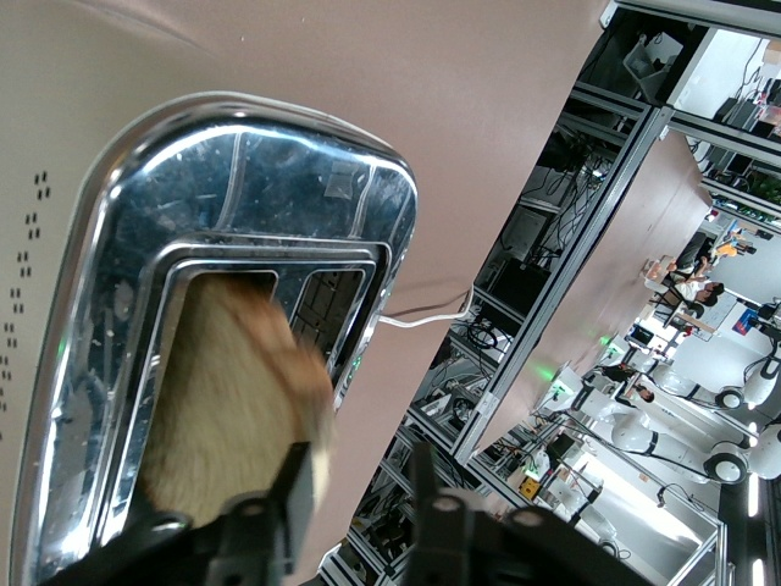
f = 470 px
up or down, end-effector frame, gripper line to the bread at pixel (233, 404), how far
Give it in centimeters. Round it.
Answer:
Move 2 centimeters up.
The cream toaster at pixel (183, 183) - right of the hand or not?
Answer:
No.
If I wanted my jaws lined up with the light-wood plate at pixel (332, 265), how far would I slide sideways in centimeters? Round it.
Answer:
I can't spot any light-wood plate.
